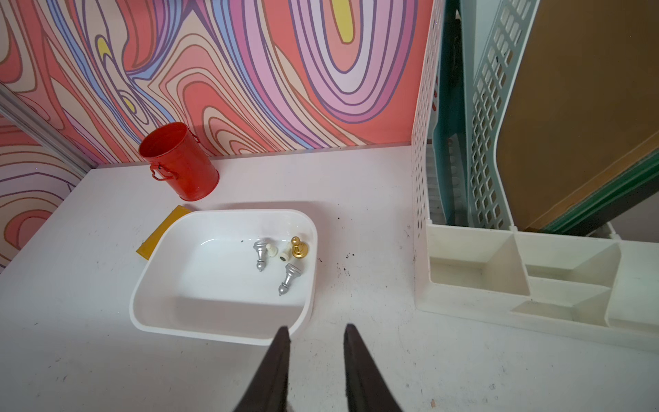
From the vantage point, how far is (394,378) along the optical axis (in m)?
0.26

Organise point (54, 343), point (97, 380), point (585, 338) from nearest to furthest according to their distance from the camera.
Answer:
point (585, 338)
point (97, 380)
point (54, 343)

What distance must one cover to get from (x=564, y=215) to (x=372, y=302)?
0.719ft

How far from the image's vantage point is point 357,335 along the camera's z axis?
85mm

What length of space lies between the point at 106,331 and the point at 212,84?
437mm

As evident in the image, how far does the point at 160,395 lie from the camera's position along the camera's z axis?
29.4cm

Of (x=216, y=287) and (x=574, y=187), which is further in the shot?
(x=216, y=287)

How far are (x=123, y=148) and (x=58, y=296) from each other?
0.36m

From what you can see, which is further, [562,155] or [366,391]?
[562,155]

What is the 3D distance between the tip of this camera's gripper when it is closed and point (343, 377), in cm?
22.4

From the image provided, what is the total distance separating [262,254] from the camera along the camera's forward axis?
37.7cm

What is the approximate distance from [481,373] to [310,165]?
394 millimetres

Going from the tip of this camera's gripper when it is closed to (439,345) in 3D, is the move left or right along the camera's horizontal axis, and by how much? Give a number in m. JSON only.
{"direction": "right", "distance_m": 0.143}

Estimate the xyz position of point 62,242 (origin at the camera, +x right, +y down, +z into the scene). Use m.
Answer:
(-0.545, 0.074, 0.492)

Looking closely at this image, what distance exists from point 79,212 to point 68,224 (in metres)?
0.03

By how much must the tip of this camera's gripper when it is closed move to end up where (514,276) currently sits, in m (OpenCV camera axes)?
(0.197, 0.016, 0.136)

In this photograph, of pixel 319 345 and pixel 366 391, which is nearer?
pixel 366 391

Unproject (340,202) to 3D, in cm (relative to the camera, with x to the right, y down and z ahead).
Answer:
(4.1, -0.5, 41.6)

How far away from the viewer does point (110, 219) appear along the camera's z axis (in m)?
0.51

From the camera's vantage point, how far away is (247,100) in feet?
1.56

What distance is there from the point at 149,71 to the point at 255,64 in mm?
222

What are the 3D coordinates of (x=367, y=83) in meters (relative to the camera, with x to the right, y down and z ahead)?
(0.092, -0.209, 0.424)

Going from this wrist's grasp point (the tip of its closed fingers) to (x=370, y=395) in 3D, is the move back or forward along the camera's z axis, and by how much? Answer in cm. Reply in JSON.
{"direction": "back", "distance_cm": 3.4}

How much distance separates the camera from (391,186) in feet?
1.36

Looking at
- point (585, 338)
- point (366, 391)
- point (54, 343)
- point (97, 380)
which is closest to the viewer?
point (366, 391)

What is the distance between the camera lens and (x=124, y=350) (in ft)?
1.10

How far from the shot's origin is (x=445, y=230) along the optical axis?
0.845ft
